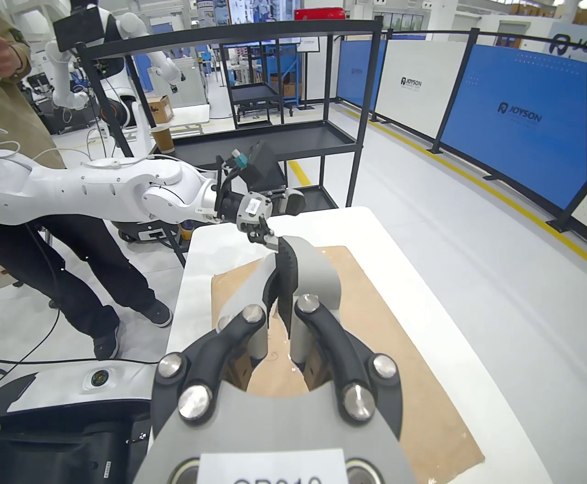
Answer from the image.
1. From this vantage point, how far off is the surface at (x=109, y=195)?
0.37 meters.
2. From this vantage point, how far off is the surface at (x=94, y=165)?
0.38 meters.
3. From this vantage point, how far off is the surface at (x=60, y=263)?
0.73 meters.
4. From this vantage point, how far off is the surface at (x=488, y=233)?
1.52 meters.
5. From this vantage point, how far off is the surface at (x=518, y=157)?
1.75 meters.
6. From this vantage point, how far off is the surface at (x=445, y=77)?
2.10 meters.
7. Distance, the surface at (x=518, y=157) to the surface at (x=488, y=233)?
0.92 meters.
